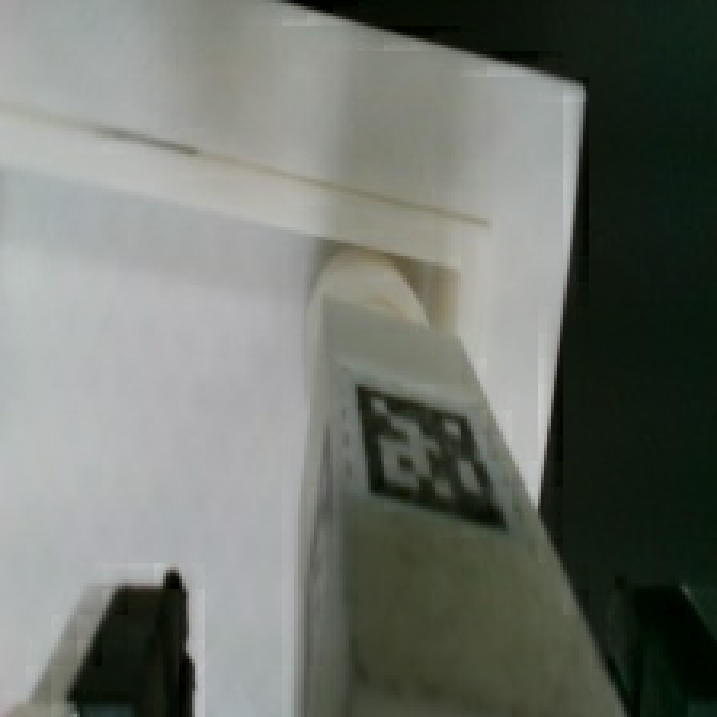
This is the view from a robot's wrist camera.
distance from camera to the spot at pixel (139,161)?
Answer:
114 millimetres
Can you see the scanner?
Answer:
No
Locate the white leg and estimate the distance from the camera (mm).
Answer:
(417,481), 75 millimetres
